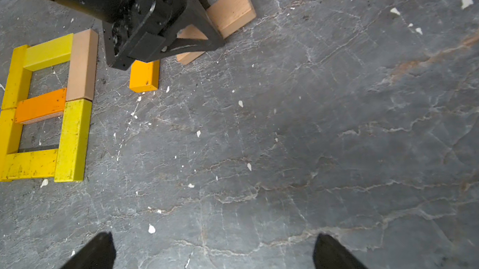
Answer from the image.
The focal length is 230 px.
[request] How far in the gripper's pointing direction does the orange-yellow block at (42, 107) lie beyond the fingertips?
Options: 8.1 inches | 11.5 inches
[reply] 8.1 inches
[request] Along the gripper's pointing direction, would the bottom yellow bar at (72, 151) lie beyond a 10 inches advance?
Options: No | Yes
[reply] No
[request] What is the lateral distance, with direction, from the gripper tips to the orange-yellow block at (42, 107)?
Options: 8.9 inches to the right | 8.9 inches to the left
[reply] 8.9 inches to the left
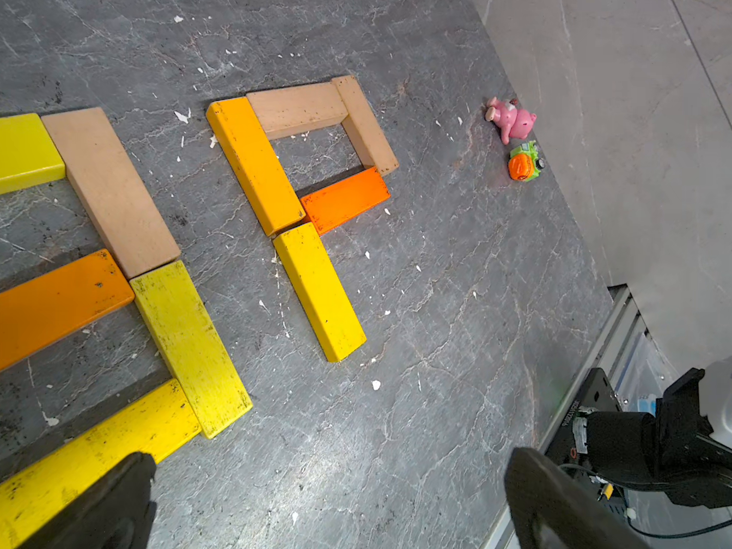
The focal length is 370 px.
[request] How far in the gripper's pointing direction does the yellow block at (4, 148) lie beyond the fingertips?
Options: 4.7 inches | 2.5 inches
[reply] 4.7 inches
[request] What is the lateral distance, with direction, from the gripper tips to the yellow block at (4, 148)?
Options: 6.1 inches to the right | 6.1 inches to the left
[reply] 6.1 inches to the left
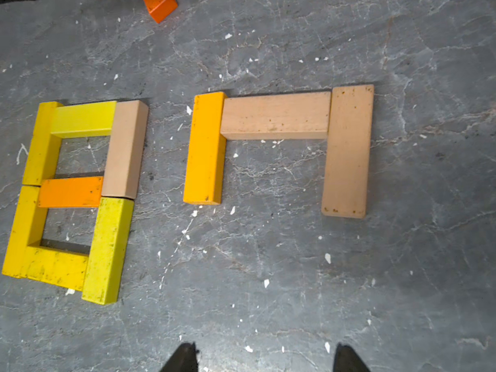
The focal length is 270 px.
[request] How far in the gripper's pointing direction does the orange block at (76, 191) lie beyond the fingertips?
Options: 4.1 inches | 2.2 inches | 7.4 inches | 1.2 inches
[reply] 7.4 inches
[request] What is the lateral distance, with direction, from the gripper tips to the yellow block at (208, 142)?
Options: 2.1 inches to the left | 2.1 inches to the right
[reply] 2.1 inches to the left
